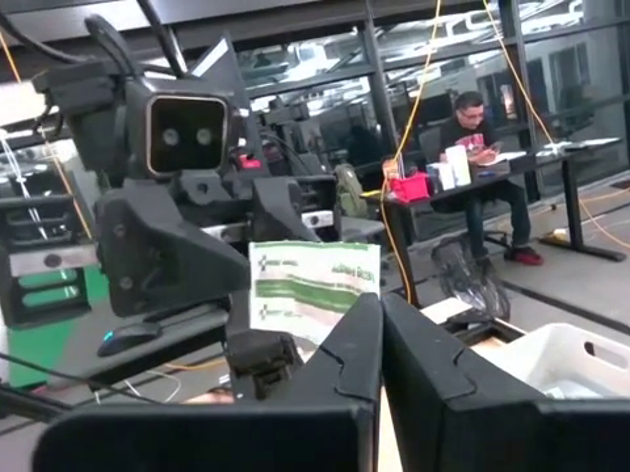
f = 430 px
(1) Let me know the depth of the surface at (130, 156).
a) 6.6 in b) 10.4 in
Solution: b) 10.4 in
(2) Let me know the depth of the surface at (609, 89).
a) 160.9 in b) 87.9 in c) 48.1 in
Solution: a) 160.9 in
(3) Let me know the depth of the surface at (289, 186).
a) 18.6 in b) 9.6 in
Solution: b) 9.6 in
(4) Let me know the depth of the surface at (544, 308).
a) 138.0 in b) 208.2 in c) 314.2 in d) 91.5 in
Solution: d) 91.5 in
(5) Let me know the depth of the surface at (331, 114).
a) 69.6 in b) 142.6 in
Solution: b) 142.6 in
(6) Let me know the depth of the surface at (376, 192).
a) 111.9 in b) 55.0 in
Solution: a) 111.9 in
